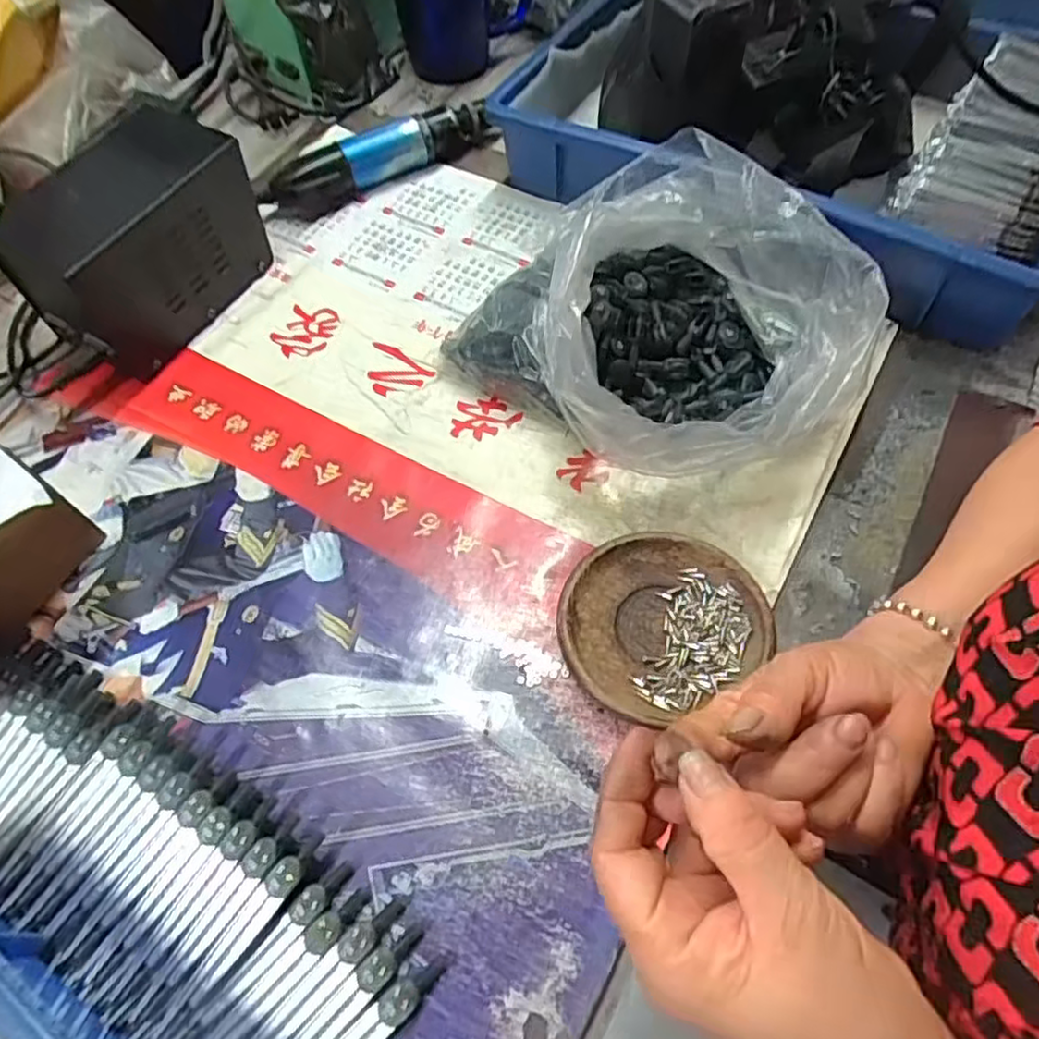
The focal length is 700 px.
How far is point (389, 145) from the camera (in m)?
0.590
